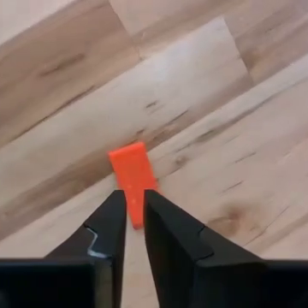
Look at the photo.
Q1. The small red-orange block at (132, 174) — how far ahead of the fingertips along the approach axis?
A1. 4.9 centimetres

